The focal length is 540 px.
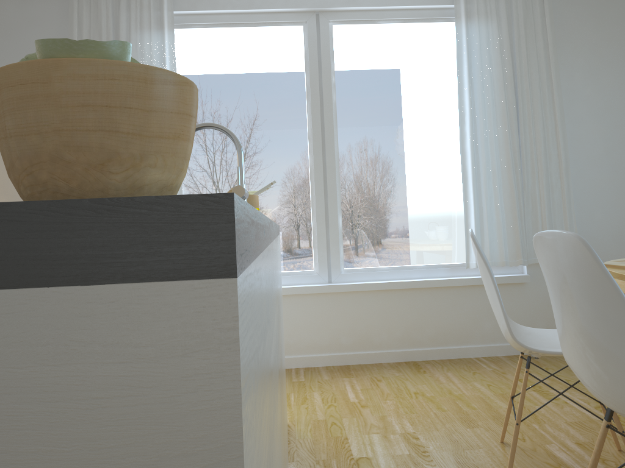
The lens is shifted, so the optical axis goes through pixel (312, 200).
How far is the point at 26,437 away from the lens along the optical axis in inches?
9.5

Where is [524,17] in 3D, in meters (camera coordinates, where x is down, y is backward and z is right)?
(-1.27, -3.77, 1.48)

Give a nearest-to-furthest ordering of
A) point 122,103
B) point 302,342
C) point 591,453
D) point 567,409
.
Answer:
point 122,103 < point 591,453 < point 567,409 < point 302,342

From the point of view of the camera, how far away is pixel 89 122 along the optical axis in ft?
1.58

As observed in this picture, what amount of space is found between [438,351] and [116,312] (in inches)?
145

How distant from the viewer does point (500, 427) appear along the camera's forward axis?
2.42m

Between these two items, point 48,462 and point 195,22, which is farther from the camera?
point 195,22

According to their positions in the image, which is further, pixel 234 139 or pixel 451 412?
pixel 451 412

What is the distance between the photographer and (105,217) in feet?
0.82

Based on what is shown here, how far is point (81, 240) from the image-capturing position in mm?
248

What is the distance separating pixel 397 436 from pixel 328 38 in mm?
2632

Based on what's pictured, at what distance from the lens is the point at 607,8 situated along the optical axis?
388 centimetres

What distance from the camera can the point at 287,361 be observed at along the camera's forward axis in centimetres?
361

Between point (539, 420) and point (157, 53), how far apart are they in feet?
10.2

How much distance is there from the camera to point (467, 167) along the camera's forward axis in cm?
371

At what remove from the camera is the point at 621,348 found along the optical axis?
1.18 metres

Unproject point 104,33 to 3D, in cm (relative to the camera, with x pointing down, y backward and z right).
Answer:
(-112, -361, -139)

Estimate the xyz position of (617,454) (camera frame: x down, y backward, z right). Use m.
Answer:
(0.99, -2.09, 1.18)

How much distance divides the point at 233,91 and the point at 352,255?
4.66ft

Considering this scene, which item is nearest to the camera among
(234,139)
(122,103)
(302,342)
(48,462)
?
(48,462)

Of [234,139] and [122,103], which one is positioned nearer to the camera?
[122,103]

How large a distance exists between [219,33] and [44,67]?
11.6ft

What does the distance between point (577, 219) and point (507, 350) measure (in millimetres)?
1041
